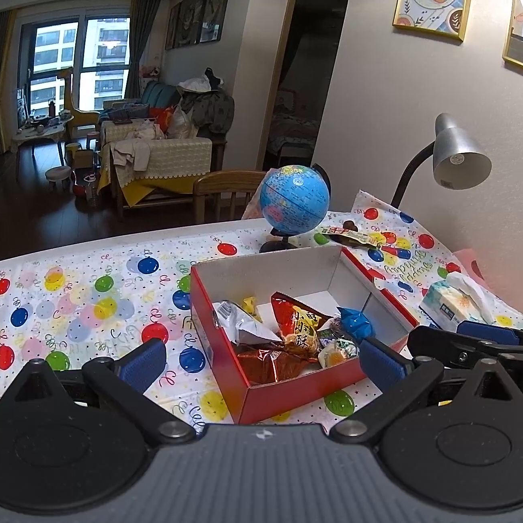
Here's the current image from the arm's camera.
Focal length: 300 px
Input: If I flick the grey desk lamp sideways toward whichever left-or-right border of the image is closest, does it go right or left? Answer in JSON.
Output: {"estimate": "right"}
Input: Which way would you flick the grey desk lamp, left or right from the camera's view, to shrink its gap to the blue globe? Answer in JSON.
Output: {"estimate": "left"}
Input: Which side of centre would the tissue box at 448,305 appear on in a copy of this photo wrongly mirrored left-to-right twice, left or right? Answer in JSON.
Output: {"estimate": "right"}
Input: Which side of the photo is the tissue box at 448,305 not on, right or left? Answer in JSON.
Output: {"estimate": "left"}
